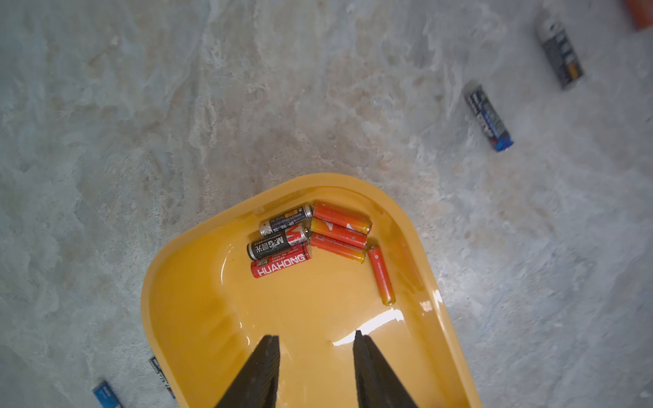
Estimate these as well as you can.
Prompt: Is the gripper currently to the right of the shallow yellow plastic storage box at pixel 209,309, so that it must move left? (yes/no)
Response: yes

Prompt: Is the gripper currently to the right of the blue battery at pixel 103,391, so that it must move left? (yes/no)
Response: yes

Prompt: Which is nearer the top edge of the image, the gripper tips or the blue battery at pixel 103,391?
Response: The gripper tips are nearer the top of the image than the blue battery at pixel 103,391.

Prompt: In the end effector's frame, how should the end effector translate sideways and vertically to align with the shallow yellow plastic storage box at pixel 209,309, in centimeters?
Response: Move the gripper 8.3 centimeters left and 5.2 centimeters down.

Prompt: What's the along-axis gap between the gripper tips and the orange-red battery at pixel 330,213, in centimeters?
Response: 8.6 centimeters from the fingertips.

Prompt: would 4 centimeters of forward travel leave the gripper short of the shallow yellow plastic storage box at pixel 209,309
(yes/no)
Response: yes

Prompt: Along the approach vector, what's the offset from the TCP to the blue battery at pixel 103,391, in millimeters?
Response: Looks like 61 millimeters.

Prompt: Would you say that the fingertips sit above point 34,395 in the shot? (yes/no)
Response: Yes.

